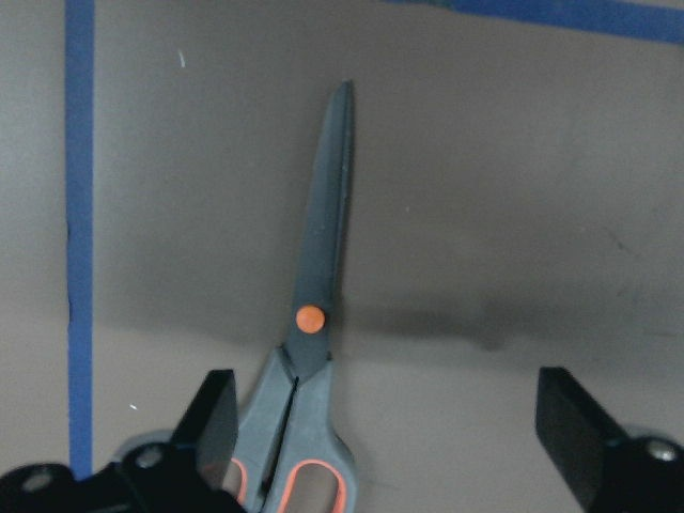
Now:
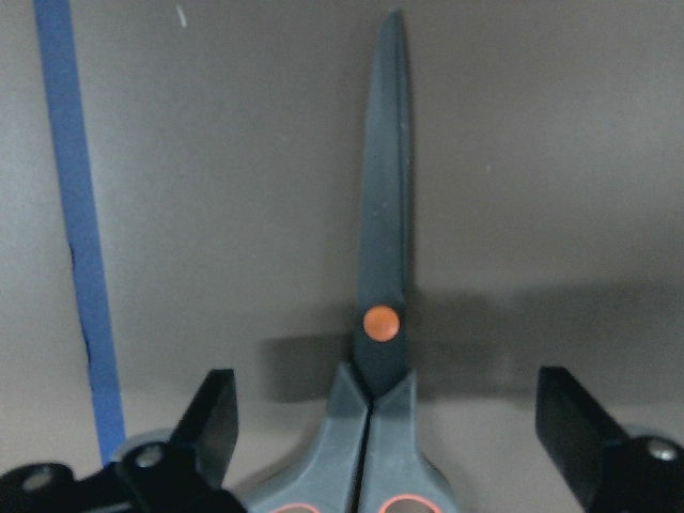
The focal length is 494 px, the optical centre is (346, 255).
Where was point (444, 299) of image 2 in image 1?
[361, 306]
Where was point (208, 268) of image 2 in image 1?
[178, 257]
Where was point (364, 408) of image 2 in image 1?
[290, 386]
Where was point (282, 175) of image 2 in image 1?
[246, 192]
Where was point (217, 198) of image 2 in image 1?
[192, 203]
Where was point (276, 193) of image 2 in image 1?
[239, 206]
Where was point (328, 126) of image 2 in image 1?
[286, 160]
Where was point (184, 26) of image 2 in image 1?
[183, 66]
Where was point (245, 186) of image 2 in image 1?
[215, 197]
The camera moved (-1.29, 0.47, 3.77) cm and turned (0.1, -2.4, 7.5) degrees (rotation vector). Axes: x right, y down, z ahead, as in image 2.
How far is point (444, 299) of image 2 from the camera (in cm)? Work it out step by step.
Same point in image 1: (361, 306)
Lens distortion: small
Without the rotation = (361, 306) rotated by (-0.1, 2.4, -7.5) degrees = (388, 303)
Shift in x = 388 − 444 = -56 px
Pixels from centre = 388 − 346 = 42 px
Depth = (focal length × move right − pixels from centre × move ahead) / shift = (494 × (-1.29) − 42 × 3.77) / (-56) = (-637.26 − 158.34) / (-56) = -795.6 / (-56) = 14.2 cm
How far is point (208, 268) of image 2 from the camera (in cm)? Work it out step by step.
Same point in image 1: (178, 257)
Lens distortion: small
Without the rotation = (178, 257) rotated by (-0.1, 2.4, -7.5) degrees = (202, 278)
Shift in y = 278 − 268 = 10 px
Pixels from centre = 278 − 255 = 23 px
Depth = (focal length × move down − pixels from centre × move ahead) / shift = (494 × 0.47 − 23 × 3.77) / 10 = (232.18 − 86.71) / 10 = 145.47 / 10 = 14.5 cm
